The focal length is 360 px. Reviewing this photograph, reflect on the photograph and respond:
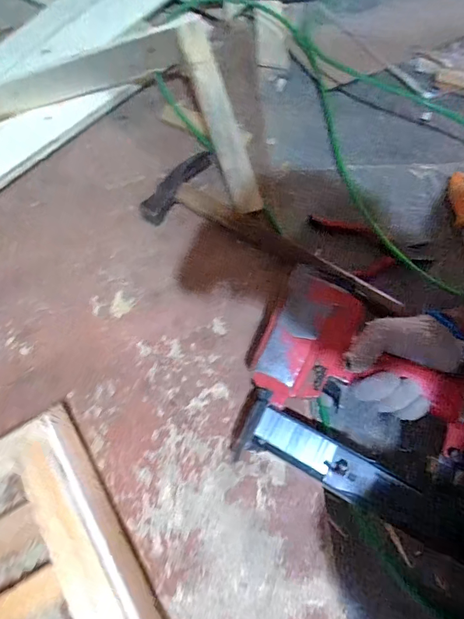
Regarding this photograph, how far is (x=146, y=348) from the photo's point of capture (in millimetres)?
472

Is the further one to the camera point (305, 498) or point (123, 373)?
point (123, 373)

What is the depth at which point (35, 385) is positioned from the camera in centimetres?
45.9

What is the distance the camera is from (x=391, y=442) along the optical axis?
0.450 meters

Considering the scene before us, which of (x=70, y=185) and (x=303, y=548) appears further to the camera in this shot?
(x=70, y=185)

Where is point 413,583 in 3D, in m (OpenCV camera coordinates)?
(0.204, 0.308, 0.402)

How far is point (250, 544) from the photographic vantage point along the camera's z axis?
0.398 meters

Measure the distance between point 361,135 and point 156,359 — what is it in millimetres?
509

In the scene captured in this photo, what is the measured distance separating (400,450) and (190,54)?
0.612 m

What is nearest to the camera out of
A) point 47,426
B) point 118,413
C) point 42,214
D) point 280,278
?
point 47,426

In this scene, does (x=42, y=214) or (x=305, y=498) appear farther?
(x=42, y=214)

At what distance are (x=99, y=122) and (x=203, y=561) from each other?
67.2cm

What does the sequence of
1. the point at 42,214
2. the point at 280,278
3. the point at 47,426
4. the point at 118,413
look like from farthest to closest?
1. the point at 42,214
2. the point at 280,278
3. the point at 118,413
4. the point at 47,426

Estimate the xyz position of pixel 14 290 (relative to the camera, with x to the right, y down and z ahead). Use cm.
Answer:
(-30.8, -2.7, 50.7)

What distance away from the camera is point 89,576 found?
1.104 ft

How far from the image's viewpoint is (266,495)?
1.363 ft

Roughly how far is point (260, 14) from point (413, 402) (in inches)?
30.46

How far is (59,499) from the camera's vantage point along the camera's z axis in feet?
1.172

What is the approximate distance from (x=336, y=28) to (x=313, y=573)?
37.60 inches

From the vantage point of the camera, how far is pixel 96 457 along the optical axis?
42.5 centimetres

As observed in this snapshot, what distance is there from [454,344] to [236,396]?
0.250 meters

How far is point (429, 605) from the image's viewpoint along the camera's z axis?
15.46 inches

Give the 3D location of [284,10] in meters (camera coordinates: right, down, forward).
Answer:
(0.114, -0.654, 0.782)
